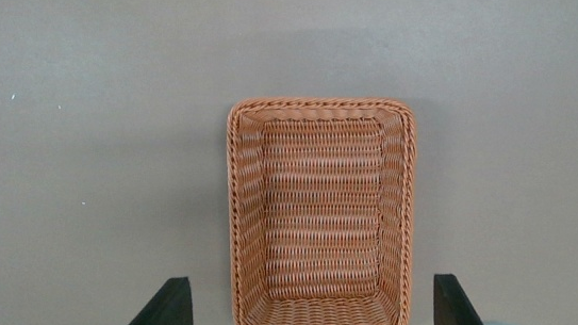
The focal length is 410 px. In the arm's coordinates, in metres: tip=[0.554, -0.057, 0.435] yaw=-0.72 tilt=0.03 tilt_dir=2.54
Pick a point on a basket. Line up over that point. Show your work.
Basket: pixel (321, 167)
Spot straight below the gripper: (337, 138)
Gap right in the image ≈ -0.023 m
Gap up in the image ≈ -0.041 m
Image right, in the arm's axes = (cos(yaw), sin(yaw)) = (cos(-0.72), sin(-0.72)) = (0.752, -0.659)
Image up, in the arm's axes = (-sin(yaw), cos(yaw)) = (0.659, 0.752)
Move = gap right × image right + gap up × image up = -0.023 × (0.752, -0.659) + (-0.041) × (0.659, 0.752) = (-0.044, -0.016) m
Goal = tip + move = (0.554, -0.057) + (-0.044, -0.016) = (0.510, -0.073) m
Distance to move = √((-0.044)² + (-0.016)²) = 0.047 m
Lined up before the move (within 0.02 m)? 0.047 ≥ 0.02, so no
